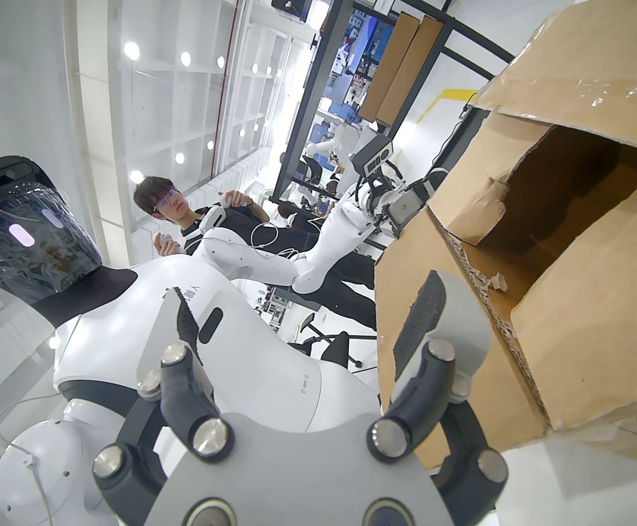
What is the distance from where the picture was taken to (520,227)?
281 millimetres

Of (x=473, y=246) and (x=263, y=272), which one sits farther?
(x=263, y=272)

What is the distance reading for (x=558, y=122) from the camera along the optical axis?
0.496 feet

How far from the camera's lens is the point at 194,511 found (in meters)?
0.044

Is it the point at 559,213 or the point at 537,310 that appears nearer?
the point at 537,310

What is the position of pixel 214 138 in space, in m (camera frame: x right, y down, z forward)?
(-2.080, -2.671, 5.009)

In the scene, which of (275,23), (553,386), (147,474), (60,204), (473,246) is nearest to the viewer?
(147,474)

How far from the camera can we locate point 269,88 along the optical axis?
16.860ft

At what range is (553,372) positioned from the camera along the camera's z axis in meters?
0.123

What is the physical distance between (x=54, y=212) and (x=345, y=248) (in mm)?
570

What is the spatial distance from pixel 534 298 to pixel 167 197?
143.5cm

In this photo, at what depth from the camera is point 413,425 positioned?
0.064 m

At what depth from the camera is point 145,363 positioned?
0.083m

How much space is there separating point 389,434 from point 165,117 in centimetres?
509.5

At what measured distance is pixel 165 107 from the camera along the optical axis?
3.718 meters

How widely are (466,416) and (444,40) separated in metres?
1.011

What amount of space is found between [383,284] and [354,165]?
0.218 metres

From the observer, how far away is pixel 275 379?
43.6cm

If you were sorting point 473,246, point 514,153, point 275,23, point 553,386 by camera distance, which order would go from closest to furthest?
point 553,386 < point 514,153 < point 473,246 < point 275,23

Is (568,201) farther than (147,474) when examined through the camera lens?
Yes

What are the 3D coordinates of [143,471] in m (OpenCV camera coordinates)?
(-0.044, 0.054, 0.061)

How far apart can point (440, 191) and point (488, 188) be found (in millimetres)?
81

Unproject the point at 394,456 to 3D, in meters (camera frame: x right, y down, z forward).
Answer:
(0.018, 0.042, 0.053)
